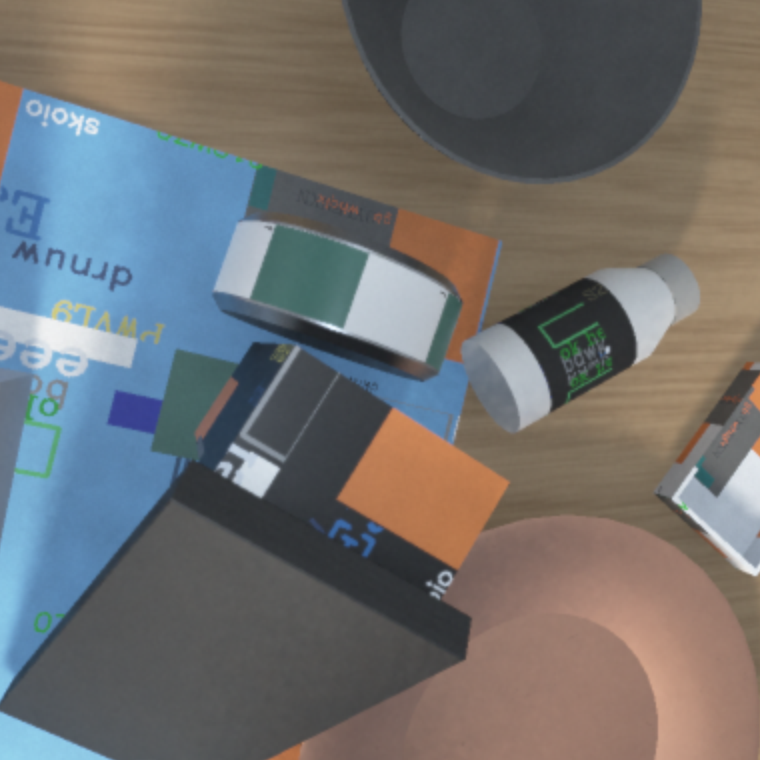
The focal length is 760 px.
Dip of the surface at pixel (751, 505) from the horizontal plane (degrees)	0°
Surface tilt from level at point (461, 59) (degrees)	0°
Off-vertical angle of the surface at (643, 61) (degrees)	30°
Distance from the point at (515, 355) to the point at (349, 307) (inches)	4in
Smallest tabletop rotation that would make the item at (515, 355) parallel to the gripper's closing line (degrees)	26°
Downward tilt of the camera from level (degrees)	75°
